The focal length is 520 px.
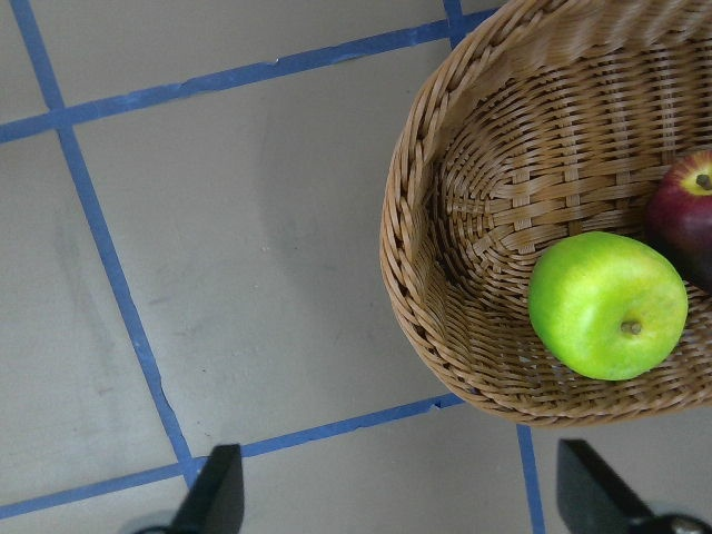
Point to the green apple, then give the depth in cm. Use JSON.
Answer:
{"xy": [607, 305], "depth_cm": 27.3}

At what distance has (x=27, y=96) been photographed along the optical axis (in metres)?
0.293

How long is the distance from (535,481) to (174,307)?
0.291 metres

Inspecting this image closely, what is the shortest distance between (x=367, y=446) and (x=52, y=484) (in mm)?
218

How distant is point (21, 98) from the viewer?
293 mm

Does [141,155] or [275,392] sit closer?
[141,155]

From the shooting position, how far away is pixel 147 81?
0.297 m

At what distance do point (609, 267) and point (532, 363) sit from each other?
77 millimetres

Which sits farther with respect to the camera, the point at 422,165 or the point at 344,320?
the point at 344,320

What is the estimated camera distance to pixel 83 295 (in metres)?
0.324

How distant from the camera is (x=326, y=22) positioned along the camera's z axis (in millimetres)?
298

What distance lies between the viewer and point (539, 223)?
0.330m

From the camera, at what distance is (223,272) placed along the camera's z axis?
1.075ft

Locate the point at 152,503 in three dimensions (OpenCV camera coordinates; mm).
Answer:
(-145, 167, 364)

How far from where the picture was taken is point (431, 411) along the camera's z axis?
36.5 cm

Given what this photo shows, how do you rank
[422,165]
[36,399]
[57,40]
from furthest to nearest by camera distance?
[36,399], [57,40], [422,165]

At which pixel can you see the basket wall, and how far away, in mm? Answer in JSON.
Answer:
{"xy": [490, 189], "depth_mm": 322}

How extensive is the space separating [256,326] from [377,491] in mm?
154

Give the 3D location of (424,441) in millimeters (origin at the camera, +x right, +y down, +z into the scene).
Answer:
(47, 125, 371)
